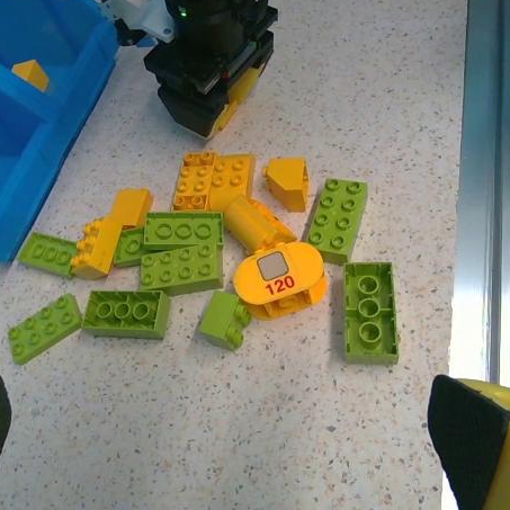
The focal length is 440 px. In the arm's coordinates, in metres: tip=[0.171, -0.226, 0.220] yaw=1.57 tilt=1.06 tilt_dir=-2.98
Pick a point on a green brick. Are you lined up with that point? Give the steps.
Green brick: pixel (57, 321)
Going straight down, the gripper lands at: (316, 476)
Error right in the picture ≈ -0.198 m
Error up in the picture ≈ 0.117 m
Picture right, in the arm's axes = (cos(yaw), sin(yaw)) = (cos(1.57), sin(1.57)) = (0.001, 1.000)
Picture up, in the arm's axes = (-sin(yaw), cos(yaw)) = (-1.000, 0.001)
Move = error right × picture right + error up × picture up = -0.198 × (0.001, 1.000) + 0.117 × (-1.000, 0.001) = (-0.117, -0.198) m
Target = tip + move = (0.171, -0.226) + (-0.117, -0.198) = (0.054, -0.424) m
Distance to move = √((-0.117)² + (-0.198)²) = 0.230 m
Lined up (within 0.02 m)? 0.230 ≥ 0.02, so no
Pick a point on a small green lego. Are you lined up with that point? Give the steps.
Small green lego: pixel (117, 313)
Going straight down, the gripper lands at: (316, 476)
Error right in the picture ≈ -0.137 m
Error up in the picture ≈ 0.113 m
Picture right, in the arm's axes = (cos(yaw), sin(yaw)) = (cos(1.57), sin(1.57)) = (0.001, 1.000)
Picture up, in the arm's axes = (-sin(yaw), cos(yaw)) = (-1.000, 0.001)
Move = error right × picture right + error up × picture up = -0.137 × (0.001, 1.000) + 0.113 × (-1.000, 0.001) = (-0.113, -0.137) m
Target = tip + move = (0.171, -0.226) + (-0.113, -0.137) = (0.058, -0.363) m
Distance to move = √((-0.113)² + (-0.137)²) = 0.178 m
Lined up (within 0.02 m)? 0.178 ≥ 0.02, so no
